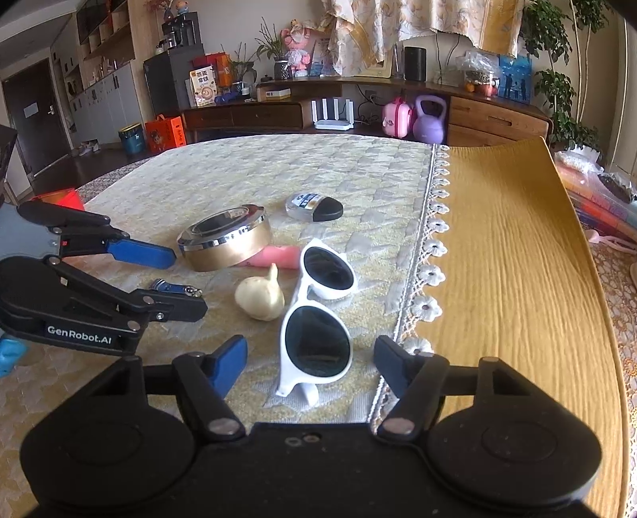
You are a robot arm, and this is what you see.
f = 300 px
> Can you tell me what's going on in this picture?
Black robot grippers with blue tips are near a cloth-covered table holding white sunglasses, a round gold-sided container and other small items, with a wooden cabinet and plants in the room behind.
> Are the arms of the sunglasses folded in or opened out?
Opened out
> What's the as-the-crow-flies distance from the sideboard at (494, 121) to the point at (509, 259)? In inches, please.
51
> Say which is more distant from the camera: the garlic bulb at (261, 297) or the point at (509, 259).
point at (509, 259)
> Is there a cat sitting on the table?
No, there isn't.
